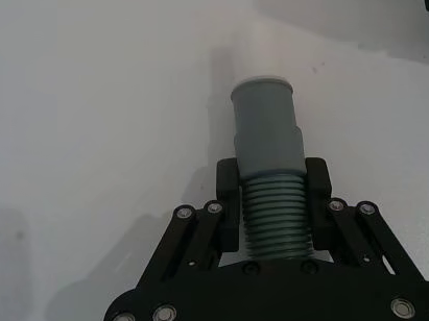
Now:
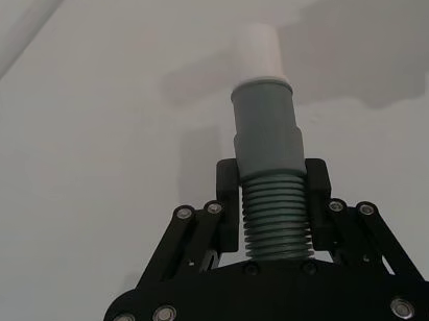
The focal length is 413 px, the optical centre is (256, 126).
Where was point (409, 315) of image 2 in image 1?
on the gripper
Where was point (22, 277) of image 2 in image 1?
out of view
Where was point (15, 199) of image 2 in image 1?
out of view
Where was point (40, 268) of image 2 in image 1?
out of view
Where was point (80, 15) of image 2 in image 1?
out of view
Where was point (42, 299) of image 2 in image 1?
out of view
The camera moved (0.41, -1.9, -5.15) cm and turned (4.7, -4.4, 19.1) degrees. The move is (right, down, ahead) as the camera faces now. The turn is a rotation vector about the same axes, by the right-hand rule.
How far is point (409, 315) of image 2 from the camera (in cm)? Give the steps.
Match in image 1: it moves with the camera, so can't triangulate
Depth by eye ~ 9.3 cm
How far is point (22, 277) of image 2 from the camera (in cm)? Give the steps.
Match in image 1: out of view, so can't triangulate
Depth by eye ~ 18.9 cm
